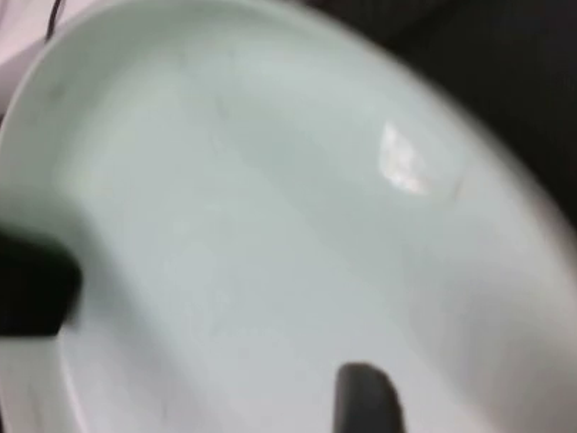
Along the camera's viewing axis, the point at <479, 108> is 20.0 in out.
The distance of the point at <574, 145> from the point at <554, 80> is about 1.8 in.
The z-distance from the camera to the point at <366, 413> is 4.0 in.
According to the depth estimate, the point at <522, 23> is 20.6 in from the camera.
